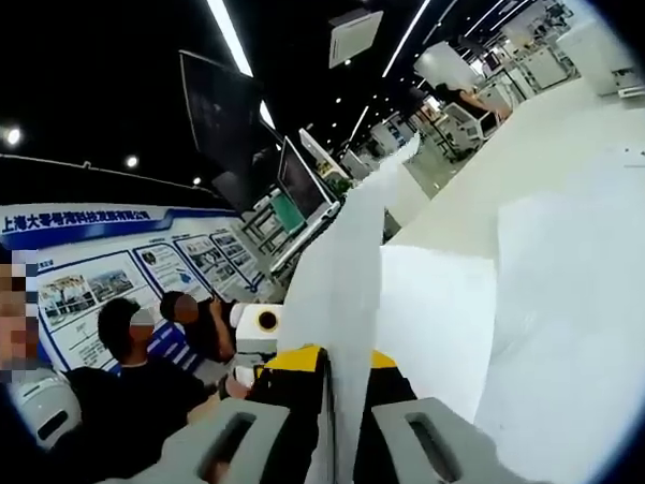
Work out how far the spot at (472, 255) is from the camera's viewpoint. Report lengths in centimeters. 23.1cm, roughly.
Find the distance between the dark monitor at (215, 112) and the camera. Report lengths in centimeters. 62.7cm from the camera.
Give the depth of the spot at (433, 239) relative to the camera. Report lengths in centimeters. I'd estimate 35.2cm.
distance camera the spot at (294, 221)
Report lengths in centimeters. It's 149.5cm away.
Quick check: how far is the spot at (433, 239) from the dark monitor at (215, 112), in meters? That's roughly 0.770m.
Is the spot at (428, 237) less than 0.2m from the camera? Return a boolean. False
